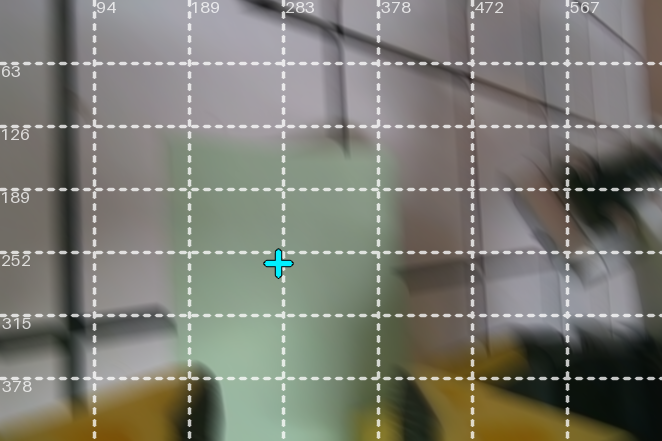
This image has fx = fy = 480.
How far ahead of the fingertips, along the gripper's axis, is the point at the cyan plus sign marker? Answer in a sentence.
The point at the cyan plus sign marker is 6.9 cm ahead.

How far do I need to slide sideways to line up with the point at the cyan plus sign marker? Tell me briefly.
Just about 0.9 cm to the left.

